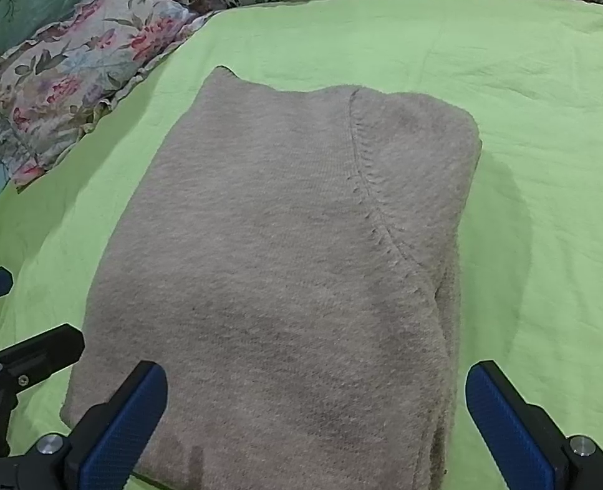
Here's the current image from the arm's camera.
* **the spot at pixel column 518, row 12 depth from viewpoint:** 0.324 metres.
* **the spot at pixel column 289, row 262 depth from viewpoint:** 0.186 metres.
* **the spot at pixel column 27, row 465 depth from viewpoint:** 0.056 metres.
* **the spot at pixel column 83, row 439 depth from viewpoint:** 0.069 metres.
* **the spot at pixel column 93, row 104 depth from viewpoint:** 0.522 metres.
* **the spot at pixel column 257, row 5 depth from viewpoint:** 0.514 metres.
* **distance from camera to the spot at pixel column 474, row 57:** 0.305 metres.
